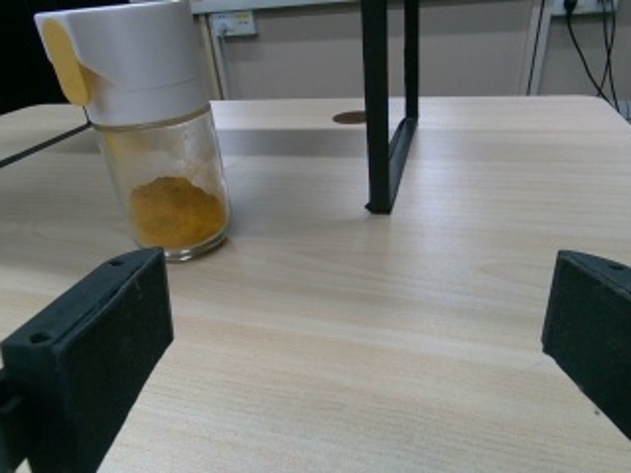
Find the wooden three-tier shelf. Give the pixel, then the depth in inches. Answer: I don't see any wooden three-tier shelf in this image.
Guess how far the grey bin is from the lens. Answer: There isn't a grey bin in this view.
